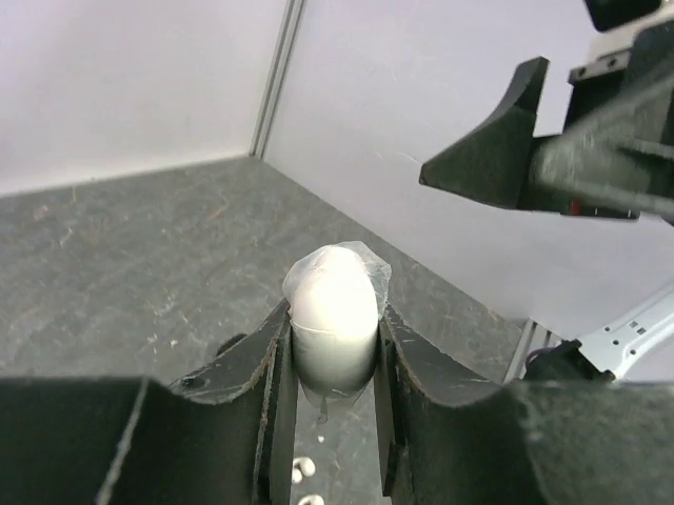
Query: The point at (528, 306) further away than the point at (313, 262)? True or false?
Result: true
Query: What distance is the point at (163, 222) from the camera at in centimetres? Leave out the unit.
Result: 66
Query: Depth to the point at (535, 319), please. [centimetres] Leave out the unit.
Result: 80
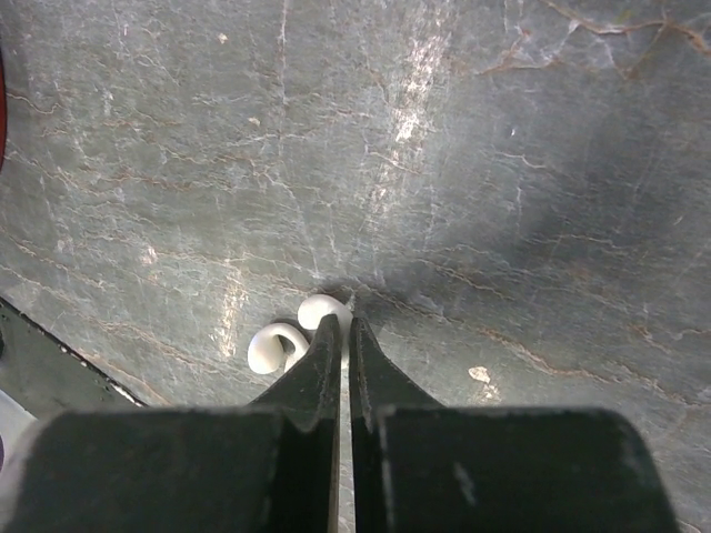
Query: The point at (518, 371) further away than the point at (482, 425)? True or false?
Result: true
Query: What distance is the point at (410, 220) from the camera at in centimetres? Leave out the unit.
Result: 13
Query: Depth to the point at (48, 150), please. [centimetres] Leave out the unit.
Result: 20
